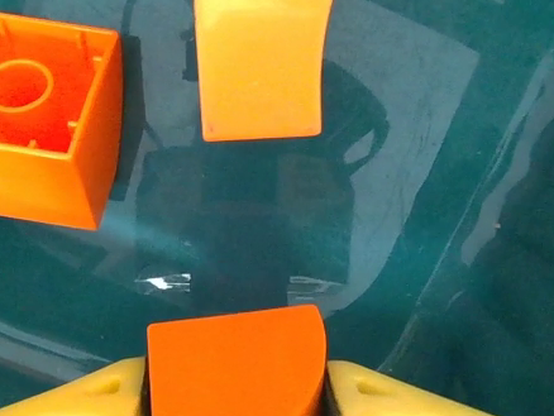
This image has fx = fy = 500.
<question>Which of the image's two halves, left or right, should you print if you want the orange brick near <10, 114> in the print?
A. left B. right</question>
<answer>A</answer>
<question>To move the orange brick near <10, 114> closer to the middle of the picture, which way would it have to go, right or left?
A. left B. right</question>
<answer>B</answer>
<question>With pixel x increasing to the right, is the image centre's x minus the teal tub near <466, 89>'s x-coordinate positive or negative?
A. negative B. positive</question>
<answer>A</answer>
